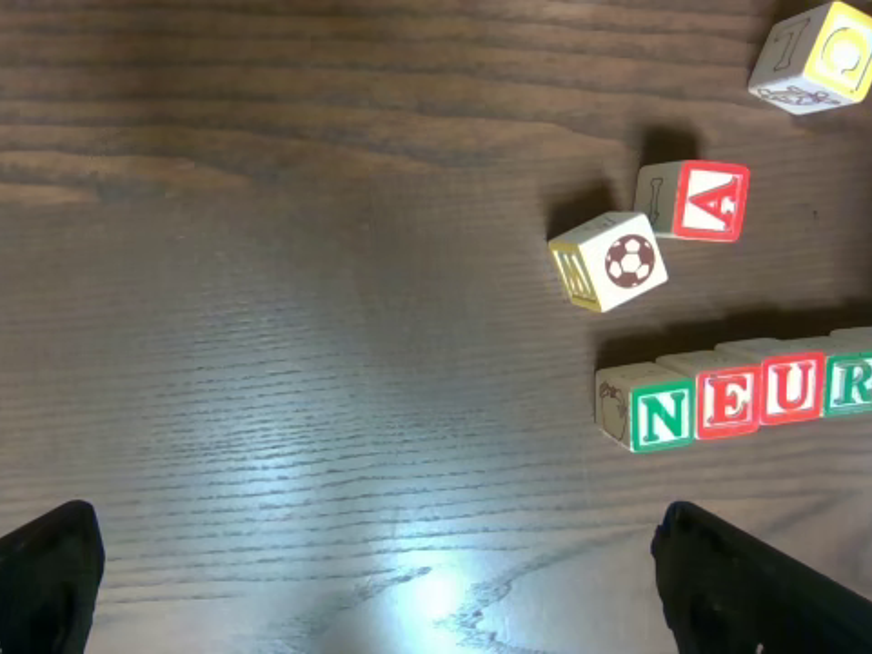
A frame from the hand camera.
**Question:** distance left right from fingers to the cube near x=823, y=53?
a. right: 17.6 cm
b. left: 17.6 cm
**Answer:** a.

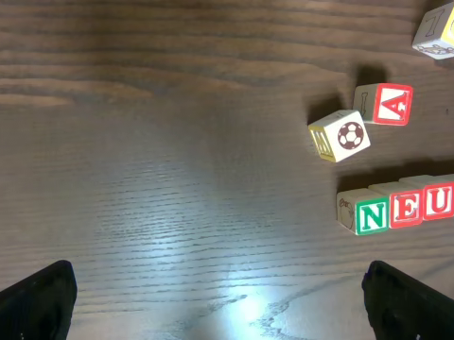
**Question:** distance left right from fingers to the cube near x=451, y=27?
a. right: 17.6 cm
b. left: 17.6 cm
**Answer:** a.

